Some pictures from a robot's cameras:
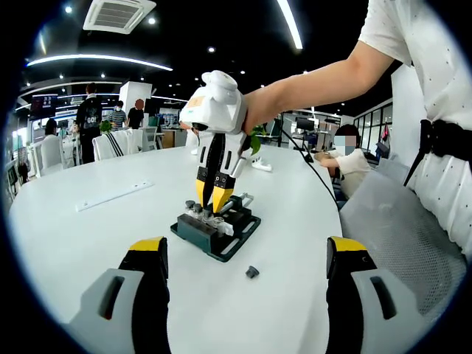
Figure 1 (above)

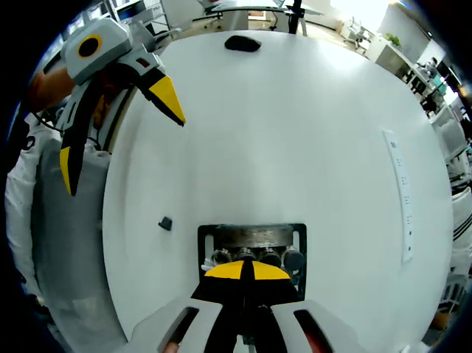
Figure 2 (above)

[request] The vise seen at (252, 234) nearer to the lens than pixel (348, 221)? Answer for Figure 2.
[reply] yes
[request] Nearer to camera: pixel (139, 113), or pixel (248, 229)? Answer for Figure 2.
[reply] I'd say pixel (248, 229).
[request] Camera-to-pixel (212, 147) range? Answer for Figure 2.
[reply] Close to 22.0 centimeters.
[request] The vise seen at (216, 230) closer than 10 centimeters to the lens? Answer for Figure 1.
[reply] no
